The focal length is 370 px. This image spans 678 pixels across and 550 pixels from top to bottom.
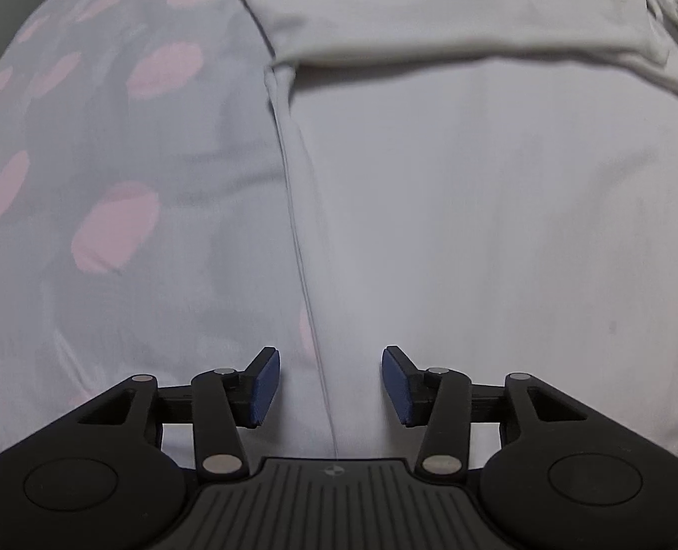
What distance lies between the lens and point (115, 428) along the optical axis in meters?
0.063

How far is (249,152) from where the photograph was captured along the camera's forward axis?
0.220 meters

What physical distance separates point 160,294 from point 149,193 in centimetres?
7.1

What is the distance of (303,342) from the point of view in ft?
0.601

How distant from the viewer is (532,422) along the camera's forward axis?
0.069 meters

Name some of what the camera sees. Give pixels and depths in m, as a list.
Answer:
- pale grey-white soft cotton garment [481, 193]: 0.208 m

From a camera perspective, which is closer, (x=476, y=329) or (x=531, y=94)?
(x=476, y=329)

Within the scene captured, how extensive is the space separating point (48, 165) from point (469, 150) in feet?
1.070

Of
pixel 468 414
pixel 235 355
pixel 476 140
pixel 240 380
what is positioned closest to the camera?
pixel 468 414

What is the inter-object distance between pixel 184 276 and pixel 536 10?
0.387 metres

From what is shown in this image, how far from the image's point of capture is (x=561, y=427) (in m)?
0.064

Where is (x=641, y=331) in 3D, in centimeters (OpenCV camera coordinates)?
(19.4, 3.8, 17.7)

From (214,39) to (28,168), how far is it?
203 mm

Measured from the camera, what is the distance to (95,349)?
0.182 m

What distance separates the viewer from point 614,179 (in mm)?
211

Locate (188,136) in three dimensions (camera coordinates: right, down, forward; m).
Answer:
(-0.104, -0.095, 0.228)

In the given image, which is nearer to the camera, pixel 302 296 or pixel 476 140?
pixel 302 296

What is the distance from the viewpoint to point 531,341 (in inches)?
7.10
